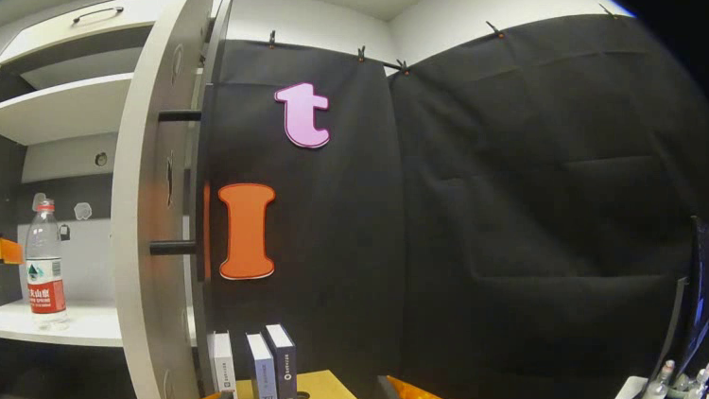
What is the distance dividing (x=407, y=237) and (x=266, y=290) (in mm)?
573

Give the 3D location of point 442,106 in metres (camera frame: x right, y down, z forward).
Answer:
(0.345, -0.414, 1.087)

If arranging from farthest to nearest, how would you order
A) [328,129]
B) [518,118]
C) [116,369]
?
1. [328,129]
2. [518,118]
3. [116,369]

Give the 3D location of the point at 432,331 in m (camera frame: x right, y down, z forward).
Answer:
(0.294, 0.504, 0.949)

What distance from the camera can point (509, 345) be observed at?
2.347 ft

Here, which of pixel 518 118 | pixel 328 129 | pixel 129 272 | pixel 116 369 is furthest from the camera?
pixel 328 129

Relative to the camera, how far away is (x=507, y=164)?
853mm

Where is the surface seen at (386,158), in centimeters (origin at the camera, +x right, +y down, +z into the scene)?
(12.6, -18.4, 117.2)

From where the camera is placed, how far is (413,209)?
1130mm

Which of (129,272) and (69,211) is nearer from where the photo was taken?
(129,272)

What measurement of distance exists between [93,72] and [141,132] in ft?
1.72

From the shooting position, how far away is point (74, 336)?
25.0 centimetres

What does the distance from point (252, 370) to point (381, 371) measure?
686 millimetres

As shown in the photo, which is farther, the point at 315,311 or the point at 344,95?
the point at 344,95

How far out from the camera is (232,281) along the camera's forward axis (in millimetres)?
819

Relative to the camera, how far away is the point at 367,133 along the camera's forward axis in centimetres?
116.3

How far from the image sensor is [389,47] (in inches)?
59.20

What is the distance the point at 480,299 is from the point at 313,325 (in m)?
0.56

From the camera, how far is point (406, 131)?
121.6cm

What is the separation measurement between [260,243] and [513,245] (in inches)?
29.75

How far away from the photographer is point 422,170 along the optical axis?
112.5cm

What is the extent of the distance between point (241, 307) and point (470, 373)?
786 millimetres

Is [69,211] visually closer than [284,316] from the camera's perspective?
Yes
